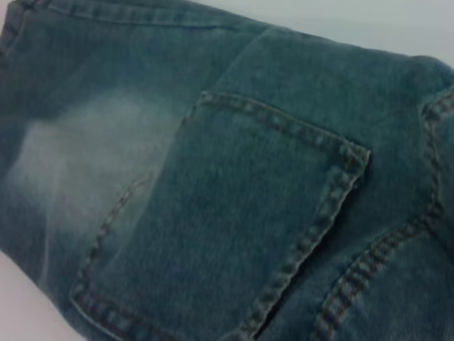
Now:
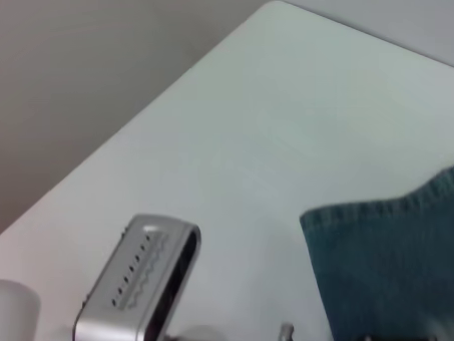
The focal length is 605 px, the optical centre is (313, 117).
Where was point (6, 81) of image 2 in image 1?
out of view
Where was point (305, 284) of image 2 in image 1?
out of view
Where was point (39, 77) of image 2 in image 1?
out of view
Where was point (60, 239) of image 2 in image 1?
out of view
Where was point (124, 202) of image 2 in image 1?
out of view
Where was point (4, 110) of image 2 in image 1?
out of view
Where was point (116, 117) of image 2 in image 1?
out of view
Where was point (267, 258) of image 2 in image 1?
out of view
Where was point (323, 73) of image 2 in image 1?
out of view
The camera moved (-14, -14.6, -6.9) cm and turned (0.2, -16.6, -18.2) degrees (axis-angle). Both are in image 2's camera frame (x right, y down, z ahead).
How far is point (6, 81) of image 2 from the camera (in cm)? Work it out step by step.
Match in image 1: out of view, so can't triangulate
Depth by eye ≈ 121.6 cm
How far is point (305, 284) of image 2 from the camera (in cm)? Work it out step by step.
Match in image 1: out of view, so can't triangulate
Depth by eye ≈ 54.6 cm
